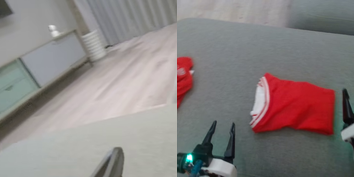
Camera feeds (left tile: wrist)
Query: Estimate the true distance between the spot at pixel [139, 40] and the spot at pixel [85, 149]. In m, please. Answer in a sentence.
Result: Going straight from the spot at pixel [139, 40] to the spot at pixel [85, 149] covers 3.26 m.
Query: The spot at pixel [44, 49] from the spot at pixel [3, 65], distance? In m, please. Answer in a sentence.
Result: The real-world distance between the spot at pixel [44, 49] and the spot at pixel [3, 65] is approximately 0.50 m.
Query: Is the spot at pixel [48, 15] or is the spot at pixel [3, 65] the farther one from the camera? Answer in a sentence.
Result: Comparing the spot at pixel [48, 15] with the spot at pixel [3, 65], the object at greater depth is the spot at pixel [48, 15].
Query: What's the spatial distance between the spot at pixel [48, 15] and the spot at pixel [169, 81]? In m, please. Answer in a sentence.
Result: The 3D distance between the spot at pixel [48, 15] and the spot at pixel [169, 81] comes to 2.27 m.
